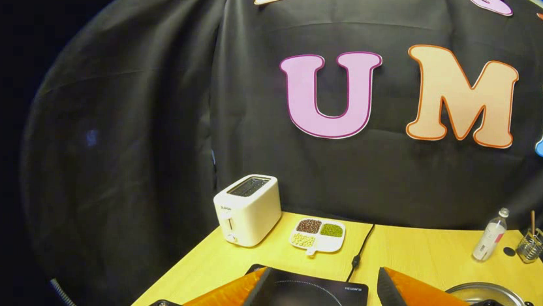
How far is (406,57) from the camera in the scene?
403 millimetres

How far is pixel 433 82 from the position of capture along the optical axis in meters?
0.373

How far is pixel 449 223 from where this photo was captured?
43.4 centimetres

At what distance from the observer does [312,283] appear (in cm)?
32.3

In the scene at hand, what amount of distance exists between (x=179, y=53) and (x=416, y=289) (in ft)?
2.760

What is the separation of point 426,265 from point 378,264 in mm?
132

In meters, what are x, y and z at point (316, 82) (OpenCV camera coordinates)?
(0.111, -0.222, 0.537)

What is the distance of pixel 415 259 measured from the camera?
0.365m

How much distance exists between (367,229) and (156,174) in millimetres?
704

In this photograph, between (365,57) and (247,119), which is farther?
(247,119)

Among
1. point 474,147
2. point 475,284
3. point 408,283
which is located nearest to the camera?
point 408,283

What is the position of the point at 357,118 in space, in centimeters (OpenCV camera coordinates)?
(21.8, -10.9, 50.5)

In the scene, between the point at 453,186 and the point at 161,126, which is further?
the point at 161,126

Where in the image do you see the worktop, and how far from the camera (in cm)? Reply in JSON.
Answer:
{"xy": [431, 255], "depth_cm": 36.2}

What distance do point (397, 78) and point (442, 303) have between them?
1.776ft

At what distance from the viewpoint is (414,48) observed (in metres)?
0.376

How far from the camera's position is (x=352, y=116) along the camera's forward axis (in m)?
0.510

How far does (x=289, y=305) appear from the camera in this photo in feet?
0.911
